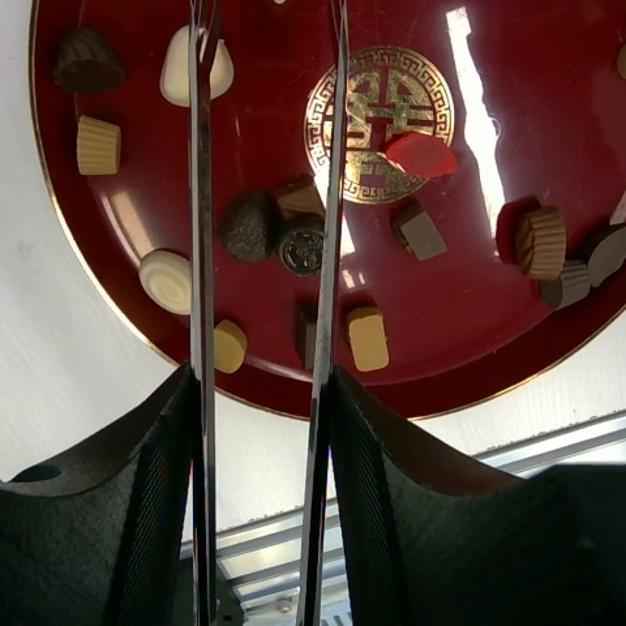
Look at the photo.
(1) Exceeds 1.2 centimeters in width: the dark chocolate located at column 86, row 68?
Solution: yes
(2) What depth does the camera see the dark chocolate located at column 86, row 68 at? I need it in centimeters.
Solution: about 20.6 centimeters
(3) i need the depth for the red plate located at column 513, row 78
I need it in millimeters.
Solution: about 231 millimeters
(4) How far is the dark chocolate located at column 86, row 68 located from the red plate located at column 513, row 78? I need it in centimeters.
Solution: about 18.7 centimeters
